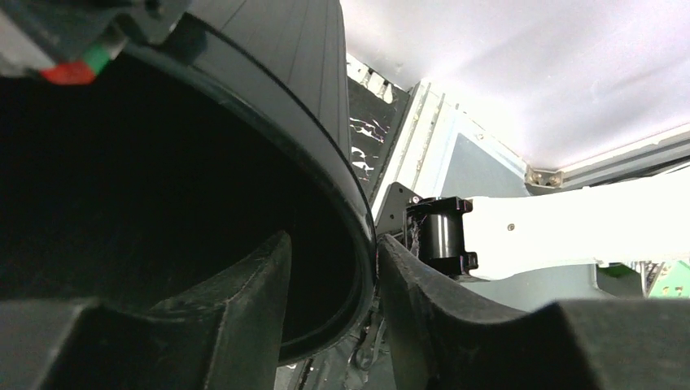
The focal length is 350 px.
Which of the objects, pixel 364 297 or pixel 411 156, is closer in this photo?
pixel 364 297

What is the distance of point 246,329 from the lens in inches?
3.39

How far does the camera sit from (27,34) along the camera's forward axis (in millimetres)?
42

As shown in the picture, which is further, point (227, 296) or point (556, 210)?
point (556, 210)

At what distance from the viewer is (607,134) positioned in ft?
1.730

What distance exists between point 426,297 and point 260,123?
5.7 cm

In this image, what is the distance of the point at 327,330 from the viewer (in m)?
0.158

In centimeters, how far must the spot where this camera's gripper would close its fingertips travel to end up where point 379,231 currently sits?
28.5

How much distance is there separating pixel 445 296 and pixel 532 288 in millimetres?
535

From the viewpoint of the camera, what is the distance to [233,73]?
0.276 ft

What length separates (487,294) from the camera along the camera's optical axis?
0.488 metres

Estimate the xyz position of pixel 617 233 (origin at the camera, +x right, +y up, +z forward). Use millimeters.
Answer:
(183, -23, 228)

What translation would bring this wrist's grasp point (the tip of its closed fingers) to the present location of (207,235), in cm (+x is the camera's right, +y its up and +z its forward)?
(-7.9, -0.5, 6.8)

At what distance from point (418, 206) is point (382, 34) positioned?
30.0 cm

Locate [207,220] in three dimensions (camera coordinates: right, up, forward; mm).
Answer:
(-82, -14, 218)

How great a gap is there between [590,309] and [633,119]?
2.025 feet

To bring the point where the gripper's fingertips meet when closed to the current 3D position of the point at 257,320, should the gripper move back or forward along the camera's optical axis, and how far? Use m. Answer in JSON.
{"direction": "back", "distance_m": 0.053}

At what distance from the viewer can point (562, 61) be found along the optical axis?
45.1 cm

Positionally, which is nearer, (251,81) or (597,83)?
(251,81)

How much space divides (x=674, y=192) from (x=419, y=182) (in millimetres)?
288

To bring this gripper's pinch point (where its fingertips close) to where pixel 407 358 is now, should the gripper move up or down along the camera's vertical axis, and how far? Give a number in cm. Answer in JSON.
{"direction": "down", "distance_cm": 2.6}

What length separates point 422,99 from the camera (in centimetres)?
53.9

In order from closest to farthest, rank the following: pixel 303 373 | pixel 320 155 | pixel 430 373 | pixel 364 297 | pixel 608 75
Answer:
pixel 430 373
pixel 320 155
pixel 364 297
pixel 303 373
pixel 608 75

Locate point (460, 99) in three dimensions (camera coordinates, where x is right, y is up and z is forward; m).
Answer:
(0.193, 0.158, 0.558)

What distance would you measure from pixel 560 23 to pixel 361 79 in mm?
251

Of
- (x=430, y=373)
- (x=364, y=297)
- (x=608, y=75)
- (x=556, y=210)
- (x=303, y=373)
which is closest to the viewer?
(x=430, y=373)

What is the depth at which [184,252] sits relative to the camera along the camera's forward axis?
21.5 centimetres
